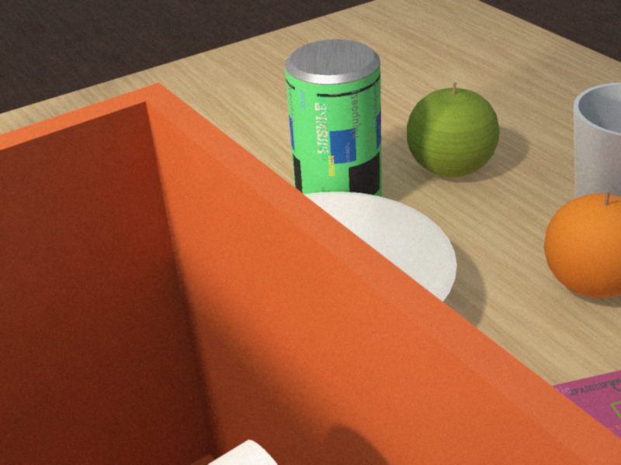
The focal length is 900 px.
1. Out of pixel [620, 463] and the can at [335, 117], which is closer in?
pixel [620, 463]
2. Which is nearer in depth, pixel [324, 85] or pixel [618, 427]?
pixel [618, 427]
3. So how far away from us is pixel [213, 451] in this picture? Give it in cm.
48.8
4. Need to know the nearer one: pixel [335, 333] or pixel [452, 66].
pixel [335, 333]
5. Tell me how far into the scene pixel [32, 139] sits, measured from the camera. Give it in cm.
34.7
